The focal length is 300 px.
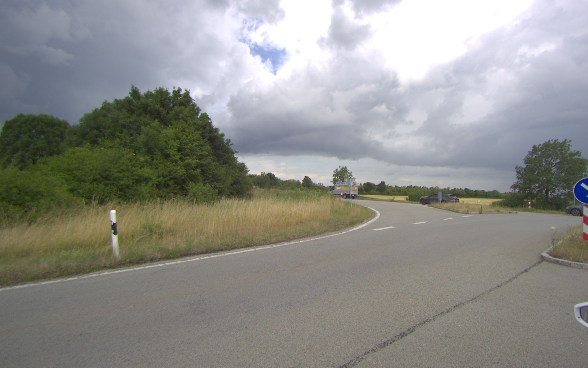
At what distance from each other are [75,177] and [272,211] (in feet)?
34.4

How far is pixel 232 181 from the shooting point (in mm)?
28965

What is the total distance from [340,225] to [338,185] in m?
39.2

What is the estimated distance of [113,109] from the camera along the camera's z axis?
2848 cm

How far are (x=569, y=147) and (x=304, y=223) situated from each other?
132 feet

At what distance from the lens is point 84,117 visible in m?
27.4

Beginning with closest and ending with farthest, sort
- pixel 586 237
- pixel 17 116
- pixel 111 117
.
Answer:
pixel 586 237, pixel 111 117, pixel 17 116

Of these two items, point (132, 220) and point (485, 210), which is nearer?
point (132, 220)

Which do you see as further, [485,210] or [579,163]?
[579,163]

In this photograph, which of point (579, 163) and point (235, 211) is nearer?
point (235, 211)

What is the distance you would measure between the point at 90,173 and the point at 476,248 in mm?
17094

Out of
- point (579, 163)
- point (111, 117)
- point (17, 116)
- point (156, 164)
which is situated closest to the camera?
point (156, 164)

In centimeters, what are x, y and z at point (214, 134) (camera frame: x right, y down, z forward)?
(-751, -453, 2762)

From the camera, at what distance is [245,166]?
4328 cm

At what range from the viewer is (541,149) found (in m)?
37.0

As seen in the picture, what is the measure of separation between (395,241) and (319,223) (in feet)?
14.8

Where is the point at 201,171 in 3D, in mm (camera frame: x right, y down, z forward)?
(-7762, -1133, 24583)

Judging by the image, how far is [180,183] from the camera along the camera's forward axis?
21871mm

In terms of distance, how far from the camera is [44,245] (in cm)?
680

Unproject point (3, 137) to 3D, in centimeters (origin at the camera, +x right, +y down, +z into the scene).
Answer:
(-3032, -483, 3124)

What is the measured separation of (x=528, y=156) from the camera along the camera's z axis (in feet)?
123

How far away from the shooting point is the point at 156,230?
356 inches

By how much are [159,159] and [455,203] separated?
71.0ft
